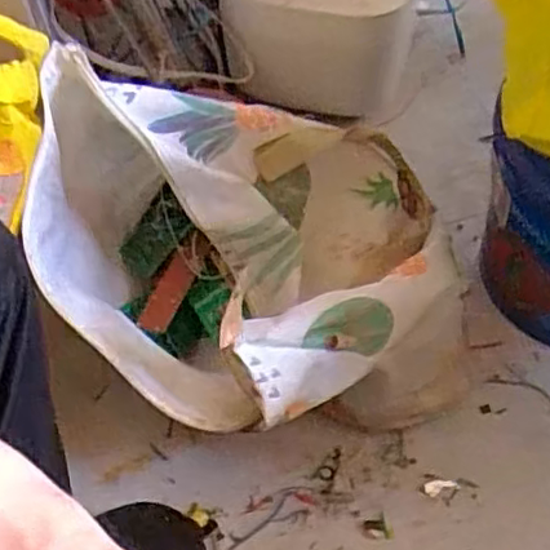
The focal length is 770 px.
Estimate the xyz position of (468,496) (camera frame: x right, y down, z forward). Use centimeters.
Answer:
(18.6, 21.3, 73.5)

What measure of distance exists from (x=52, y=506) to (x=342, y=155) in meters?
0.515

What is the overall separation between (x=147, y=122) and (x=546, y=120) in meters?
0.320

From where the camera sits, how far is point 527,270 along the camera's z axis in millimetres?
767

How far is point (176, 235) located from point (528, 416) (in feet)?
1.321

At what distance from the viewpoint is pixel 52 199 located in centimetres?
65.0

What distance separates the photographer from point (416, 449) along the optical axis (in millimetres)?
761

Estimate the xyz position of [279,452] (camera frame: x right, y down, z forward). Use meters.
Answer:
(0.005, 0.179, 0.771)

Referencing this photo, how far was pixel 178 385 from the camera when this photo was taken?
2.036 ft

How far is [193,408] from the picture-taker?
23.46 inches

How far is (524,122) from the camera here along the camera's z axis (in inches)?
24.64

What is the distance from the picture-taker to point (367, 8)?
85.1cm

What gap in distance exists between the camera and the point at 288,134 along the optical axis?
0.701 m

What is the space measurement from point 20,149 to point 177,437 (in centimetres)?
35.9

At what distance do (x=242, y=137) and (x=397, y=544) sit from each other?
0.404 m

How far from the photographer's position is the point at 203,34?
3.101 ft

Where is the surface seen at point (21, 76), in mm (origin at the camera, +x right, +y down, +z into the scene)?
(-175, -137, 531)

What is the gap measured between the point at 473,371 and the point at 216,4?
53.9cm
